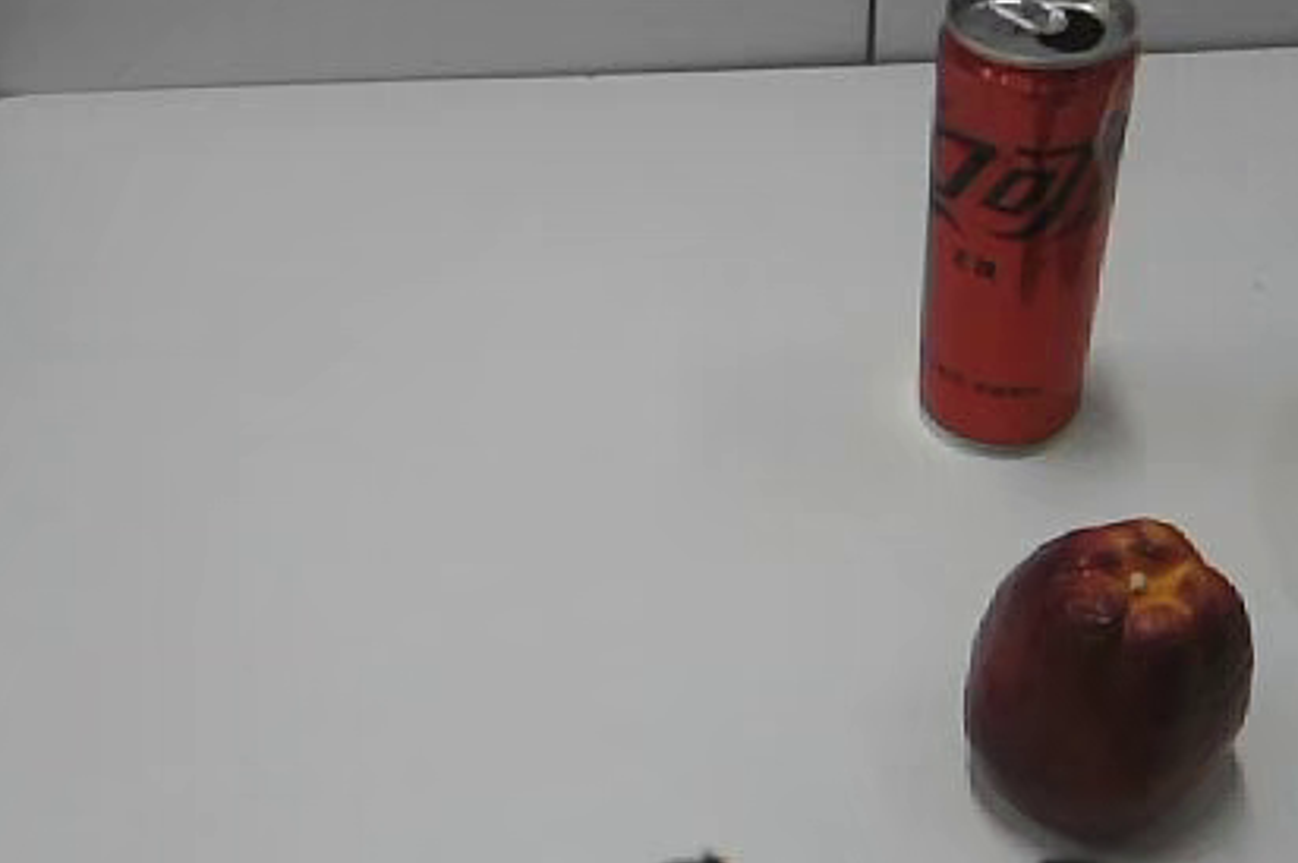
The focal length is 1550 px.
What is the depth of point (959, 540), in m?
0.450
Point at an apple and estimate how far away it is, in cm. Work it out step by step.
Pixel: (1113, 678)
Edge pixels: (998, 792), (1219, 571)
Size in pixels = √((1219 - 998)² + (792 - 571)²) = 313 px
Actual size ≈ 7.3 cm
Distance from the camera = focal length × actual size / size in pixels = 1550 × 7.3 / 313 = 36.2 cm
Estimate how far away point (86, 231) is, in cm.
56.9
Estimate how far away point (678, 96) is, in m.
0.634
